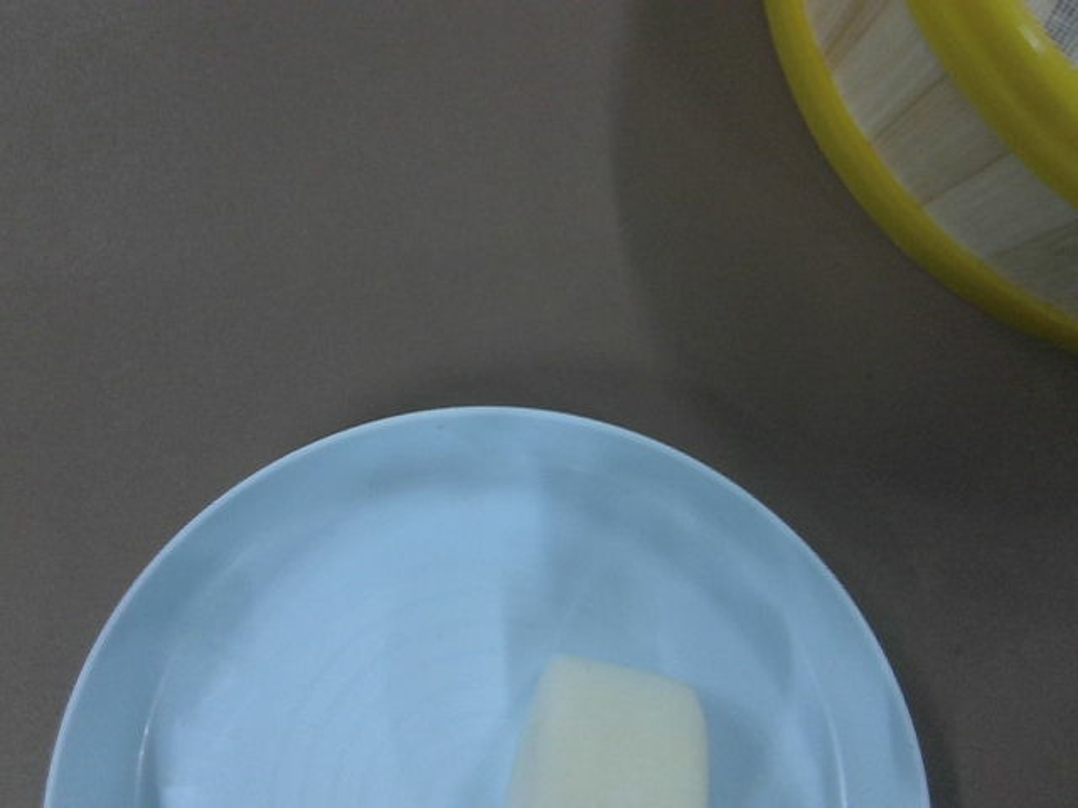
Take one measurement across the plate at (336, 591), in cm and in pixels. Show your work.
True size ≈ 15.7 cm
Edges: (117, 607), (854, 607)
Size in the image = 854 − 117 = 737 px
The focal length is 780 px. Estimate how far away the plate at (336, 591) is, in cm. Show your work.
Depth = focal length × true size / size in the image = 780 × 15.7 / 737 = 16.6 cm
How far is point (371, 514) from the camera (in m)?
0.182
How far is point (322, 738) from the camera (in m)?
0.181
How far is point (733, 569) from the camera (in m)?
0.180
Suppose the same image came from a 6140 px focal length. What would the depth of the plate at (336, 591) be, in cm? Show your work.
Depth = focal length × true size / size in the image = 6140 × 15.7 / 737 = 130.8 cm
